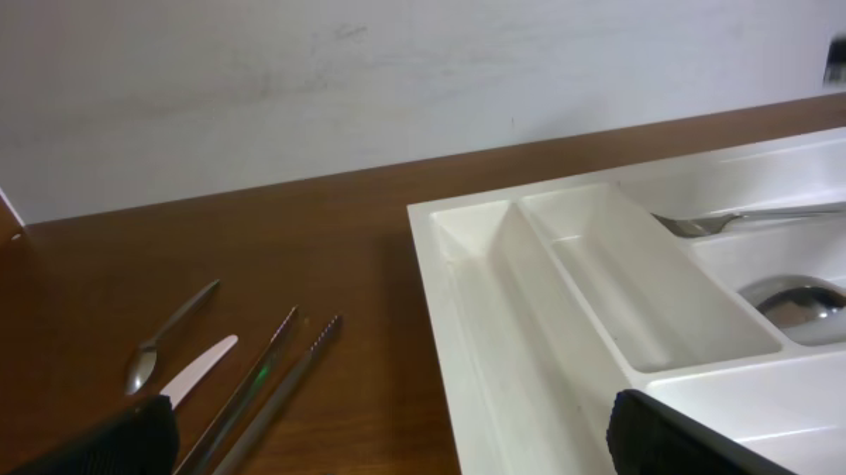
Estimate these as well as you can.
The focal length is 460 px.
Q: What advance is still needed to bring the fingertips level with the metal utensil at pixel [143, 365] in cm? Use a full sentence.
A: The approach depth from the fingertips to the metal utensil at pixel [143, 365] is about 21.0 centimeters.
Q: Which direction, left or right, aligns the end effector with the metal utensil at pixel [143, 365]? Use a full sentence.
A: The lateral correction needed for the metal utensil at pixel [143, 365] is to the left.
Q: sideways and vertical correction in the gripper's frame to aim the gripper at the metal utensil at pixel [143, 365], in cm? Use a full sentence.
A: In gripper coordinates, pointing the fingers straight at the metal utensil at pixel [143, 365] calls for a shift of 19.9 centimeters to the left and 16.2 centimeters down.
